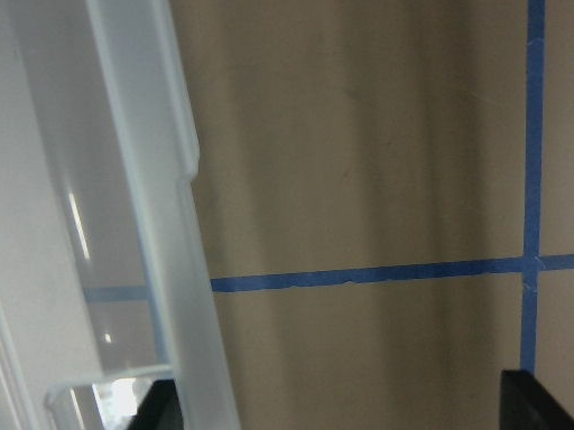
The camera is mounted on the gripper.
<question>How far into the scene is pixel [270, 131], counting from the camera?</question>
<answer>approx. 12.2 inches</answer>
<question>distance from camera to pixel [420, 344]?</question>
<answer>approx. 13.5 inches</answer>
<question>Judging from the image, how far is pixel [53, 243] from pixel [506, 169]?</question>
<answer>approx. 11.1 inches</answer>
<question>Judging from the image, how far is pixel [247, 270] from pixel [278, 58]?</question>
<answer>approx. 5.2 inches</answer>
<question>Estimate, in the real 3D scene, the distance from pixel [156, 326] to pixel [270, 131].</question>
<answer>approx. 5.8 inches</answer>
